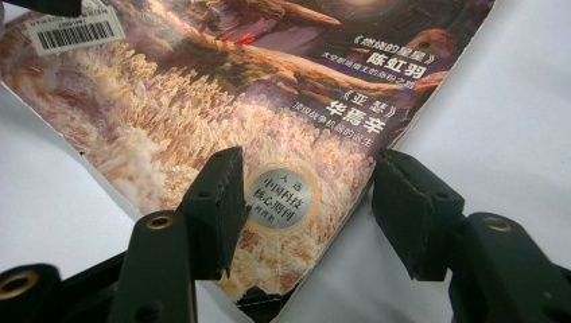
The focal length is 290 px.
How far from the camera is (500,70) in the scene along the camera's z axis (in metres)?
0.133

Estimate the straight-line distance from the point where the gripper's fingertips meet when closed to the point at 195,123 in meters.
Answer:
0.049

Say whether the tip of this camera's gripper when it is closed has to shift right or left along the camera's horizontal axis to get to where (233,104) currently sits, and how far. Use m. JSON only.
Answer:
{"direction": "left", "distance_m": 0.030}

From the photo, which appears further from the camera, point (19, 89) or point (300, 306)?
point (19, 89)

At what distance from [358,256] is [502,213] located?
0.052 meters

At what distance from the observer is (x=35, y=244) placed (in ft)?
0.376

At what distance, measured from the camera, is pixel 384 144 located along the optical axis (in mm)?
96

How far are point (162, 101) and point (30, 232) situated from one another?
2.94 inches

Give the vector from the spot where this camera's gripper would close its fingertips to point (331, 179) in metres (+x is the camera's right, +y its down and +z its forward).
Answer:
(0.006, -0.001, -0.020)

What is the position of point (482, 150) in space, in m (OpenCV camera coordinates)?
(0.077, -0.004, 0.114)

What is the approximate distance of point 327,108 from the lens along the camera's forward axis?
10.8 cm

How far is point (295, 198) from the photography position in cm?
9.1

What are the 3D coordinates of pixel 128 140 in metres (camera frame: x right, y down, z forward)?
(-0.063, -0.008, 0.117)

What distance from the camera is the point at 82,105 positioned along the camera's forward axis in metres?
0.136

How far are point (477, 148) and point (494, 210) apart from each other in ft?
0.084

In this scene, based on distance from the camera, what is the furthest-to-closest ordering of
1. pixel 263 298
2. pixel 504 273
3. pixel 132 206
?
pixel 132 206, pixel 263 298, pixel 504 273

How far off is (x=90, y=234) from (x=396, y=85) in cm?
13.0

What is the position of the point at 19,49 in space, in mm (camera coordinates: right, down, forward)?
(-150, -63, 164)

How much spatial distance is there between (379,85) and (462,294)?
0.244 feet

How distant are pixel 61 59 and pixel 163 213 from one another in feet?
0.487

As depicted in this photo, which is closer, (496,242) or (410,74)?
(496,242)

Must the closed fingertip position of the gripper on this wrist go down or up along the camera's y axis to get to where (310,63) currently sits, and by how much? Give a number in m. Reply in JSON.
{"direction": "up", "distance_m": 0.049}

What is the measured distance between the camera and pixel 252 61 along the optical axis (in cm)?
13.6

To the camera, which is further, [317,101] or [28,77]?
[28,77]

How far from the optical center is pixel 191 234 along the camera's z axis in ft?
0.223

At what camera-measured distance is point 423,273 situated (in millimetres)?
69

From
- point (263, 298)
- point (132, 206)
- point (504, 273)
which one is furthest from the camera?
point (132, 206)
